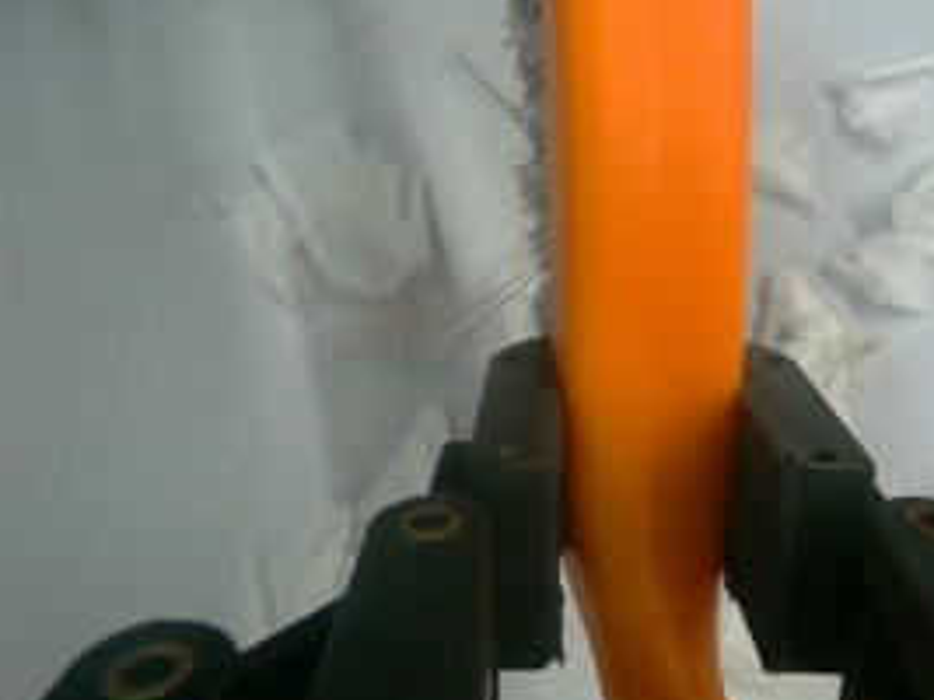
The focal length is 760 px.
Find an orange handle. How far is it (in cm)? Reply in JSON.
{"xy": [645, 1], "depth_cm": 7.9}
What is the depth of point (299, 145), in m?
0.229
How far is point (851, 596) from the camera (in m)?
0.077
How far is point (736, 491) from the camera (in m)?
0.091
